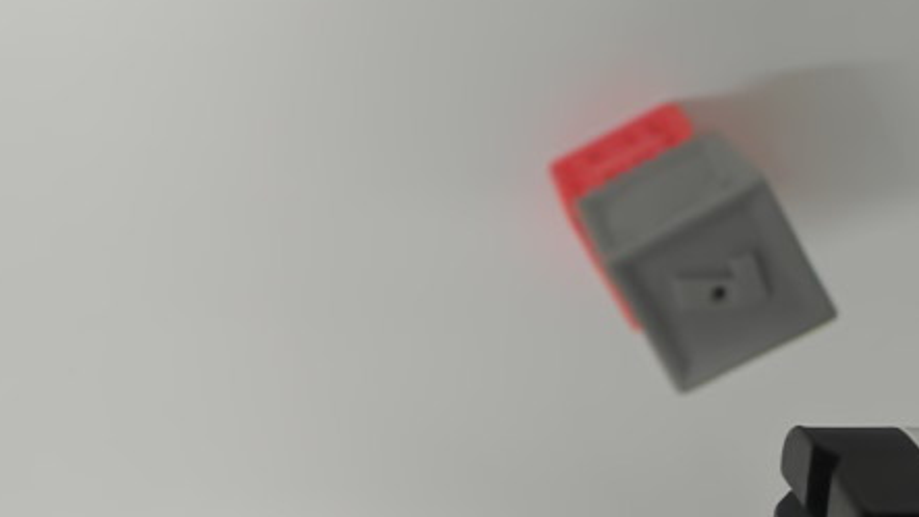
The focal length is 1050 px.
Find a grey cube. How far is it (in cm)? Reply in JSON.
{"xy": [691, 235], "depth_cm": 32.0}
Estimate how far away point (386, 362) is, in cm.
45.6
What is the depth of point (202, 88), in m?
0.41
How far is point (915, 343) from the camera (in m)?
0.45
